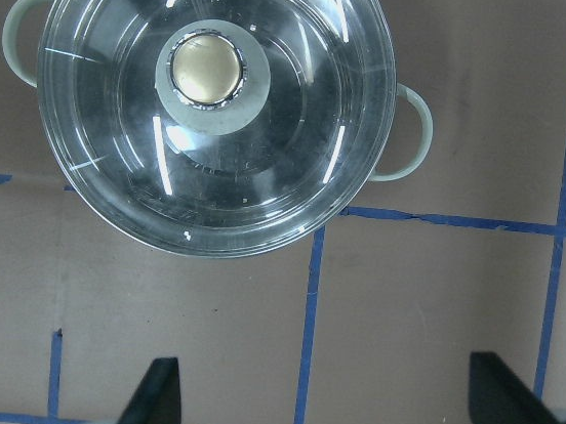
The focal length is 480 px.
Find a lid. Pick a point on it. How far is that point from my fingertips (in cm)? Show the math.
Where the fingertips would meet: pixel (321, 365), depth ≈ 16.0 cm
Lid: pixel (216, 81), depth ≈ 26.3 cm
Forward = object depth - fingertip depth = 26.3 - 16.0 = 10.3 cm
Right of the fingertips ≈ -5.0 cm
Down from the fingertips ≈ -12.0 cm
Distance = √(forward² + right² + down²) = √(10.3² + (-5.0)² + (-12.0)²) = 16.6 cm
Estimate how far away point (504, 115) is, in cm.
46.1
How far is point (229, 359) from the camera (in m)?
0.472
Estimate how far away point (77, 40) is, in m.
0.331
